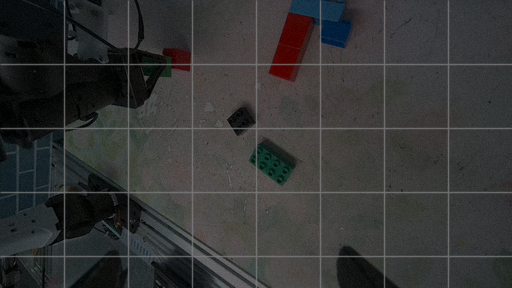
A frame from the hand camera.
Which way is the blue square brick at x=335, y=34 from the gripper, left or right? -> From what I can see, right.
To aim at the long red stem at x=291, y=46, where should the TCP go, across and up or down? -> 87 millimetres right and 51 millimetres up, roughly.
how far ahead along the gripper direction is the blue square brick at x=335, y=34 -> Approximately 231 millimetres.
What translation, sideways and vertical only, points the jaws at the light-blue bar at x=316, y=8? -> Move the gripper 113 millimetres right and 93 millimetres up.
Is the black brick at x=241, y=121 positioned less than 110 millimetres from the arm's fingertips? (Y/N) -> N.
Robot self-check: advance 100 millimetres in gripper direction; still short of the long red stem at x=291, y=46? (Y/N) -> Y.
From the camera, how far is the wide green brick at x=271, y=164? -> I'd estimate 336 millimetres.
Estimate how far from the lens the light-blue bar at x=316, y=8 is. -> Depth: 277 millimetres.
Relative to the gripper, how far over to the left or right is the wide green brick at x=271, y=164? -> Roughly 71 millimetres right for the wide green brick at x=271, y=164.
